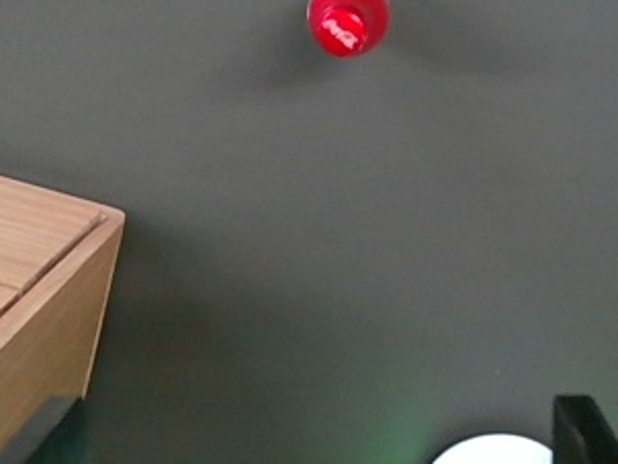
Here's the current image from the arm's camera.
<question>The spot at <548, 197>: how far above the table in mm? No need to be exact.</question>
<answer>0 millimetres</answer>
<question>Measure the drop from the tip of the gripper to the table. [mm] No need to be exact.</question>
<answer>479 millimetres</answer>
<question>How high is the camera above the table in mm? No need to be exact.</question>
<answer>614 millimetres</answer>
